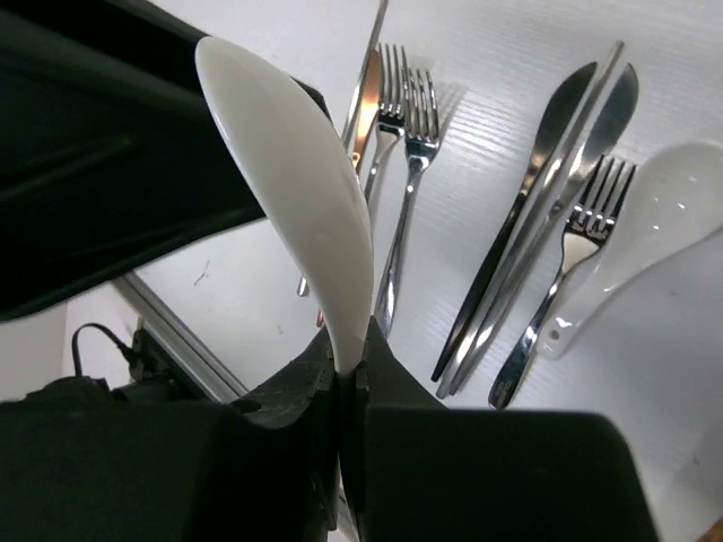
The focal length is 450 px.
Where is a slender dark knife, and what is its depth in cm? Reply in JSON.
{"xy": [568, 95], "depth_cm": 24.0}
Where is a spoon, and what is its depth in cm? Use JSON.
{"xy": [287, 151], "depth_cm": 8.9}
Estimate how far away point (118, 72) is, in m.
0.08
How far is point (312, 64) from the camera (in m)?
0.34
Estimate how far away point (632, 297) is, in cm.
23.3
